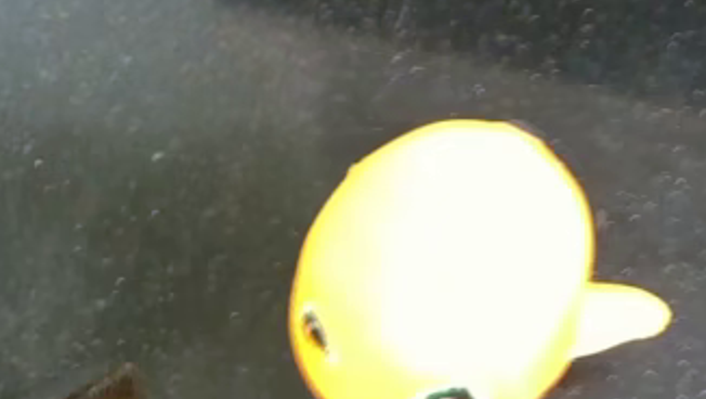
What's the distance from my viewpoint to the surface at column 239, row 233? Reply in plain English. The depth is 28.8 cm.
What distance separates the surface at column 165, row 302 from the camera? Reply in plain English. 28.3 cm.
I want to know how far the surface at column 557, row 137 is from the camera. Reply in plain English. About 27.6 cm from the camera.
What's the camera depth reading for the surface at column 55, row 293? Reply in plain English. Estimated at 29.5 cm.
